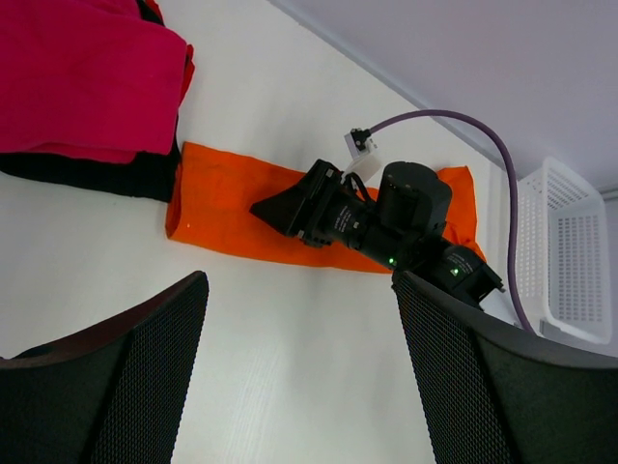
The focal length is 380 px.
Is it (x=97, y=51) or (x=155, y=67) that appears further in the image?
(x=155, y=67)

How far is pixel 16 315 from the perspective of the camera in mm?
380

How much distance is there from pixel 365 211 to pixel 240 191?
179mm

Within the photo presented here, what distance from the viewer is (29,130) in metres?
0.34

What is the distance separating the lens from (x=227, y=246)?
0.49 m

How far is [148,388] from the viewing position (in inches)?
3.66

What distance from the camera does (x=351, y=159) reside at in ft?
2.10

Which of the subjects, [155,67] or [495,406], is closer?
[495,406]

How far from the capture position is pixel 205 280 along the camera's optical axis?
14.7 centimetres

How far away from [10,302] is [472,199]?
724 mm

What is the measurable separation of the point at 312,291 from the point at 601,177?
2.470ft

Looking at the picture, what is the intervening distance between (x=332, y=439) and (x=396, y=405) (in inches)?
4.90

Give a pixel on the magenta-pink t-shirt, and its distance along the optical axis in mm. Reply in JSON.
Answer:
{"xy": [88, 78], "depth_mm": 348}

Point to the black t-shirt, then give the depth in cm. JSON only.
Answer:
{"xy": [98, 174], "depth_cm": 40.3}

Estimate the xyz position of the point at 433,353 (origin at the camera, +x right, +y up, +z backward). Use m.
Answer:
(0.036, -0.035, -0.111)

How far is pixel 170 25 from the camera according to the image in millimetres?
519

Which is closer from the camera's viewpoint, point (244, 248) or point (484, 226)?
point (244, 248)

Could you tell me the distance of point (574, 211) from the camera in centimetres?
90.5

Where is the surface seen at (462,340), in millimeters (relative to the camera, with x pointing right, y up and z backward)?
(36, -26, -91)
